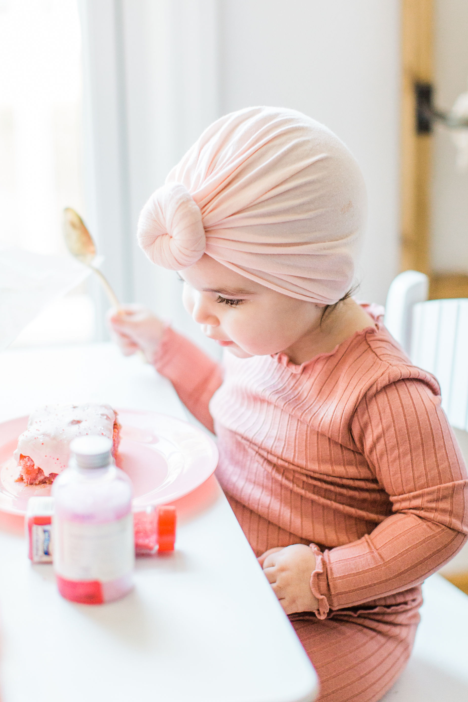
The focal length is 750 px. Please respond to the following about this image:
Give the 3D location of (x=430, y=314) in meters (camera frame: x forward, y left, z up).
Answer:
(1.06, -0.28, 0.05)

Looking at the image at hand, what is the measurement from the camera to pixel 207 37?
46.2 inches

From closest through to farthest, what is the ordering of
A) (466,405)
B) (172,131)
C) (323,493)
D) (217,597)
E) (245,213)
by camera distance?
1. (217,597)
2. (245,213)
3. (323,493)
4. (466,405)
5. (172,131)

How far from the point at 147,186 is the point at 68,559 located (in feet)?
2.63

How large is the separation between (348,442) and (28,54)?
38.6 inches

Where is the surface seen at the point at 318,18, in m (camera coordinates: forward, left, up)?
(1.24, -0.14, 0.56)

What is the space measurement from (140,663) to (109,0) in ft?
3.32

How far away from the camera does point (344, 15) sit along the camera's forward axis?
4.10 feet

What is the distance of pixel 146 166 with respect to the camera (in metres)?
1.22

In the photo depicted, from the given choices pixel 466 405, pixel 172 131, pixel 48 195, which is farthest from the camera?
pixel 48 195

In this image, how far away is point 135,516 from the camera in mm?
662

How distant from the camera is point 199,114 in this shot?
1.21m

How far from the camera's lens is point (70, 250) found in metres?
1.03

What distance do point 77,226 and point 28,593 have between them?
0.57 meters

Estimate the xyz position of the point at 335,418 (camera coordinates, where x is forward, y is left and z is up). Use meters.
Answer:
(0.81, -0.11, -0.07)

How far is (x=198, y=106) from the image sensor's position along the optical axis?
3.95 ft

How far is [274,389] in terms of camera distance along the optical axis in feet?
3.00

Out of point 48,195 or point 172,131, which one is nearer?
point 172,131

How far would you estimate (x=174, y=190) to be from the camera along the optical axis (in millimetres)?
722

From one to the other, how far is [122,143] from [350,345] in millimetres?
612

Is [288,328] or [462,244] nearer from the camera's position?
[288,328]

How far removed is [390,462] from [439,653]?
0.84 ft

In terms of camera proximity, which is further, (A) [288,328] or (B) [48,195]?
(B) [48,195]
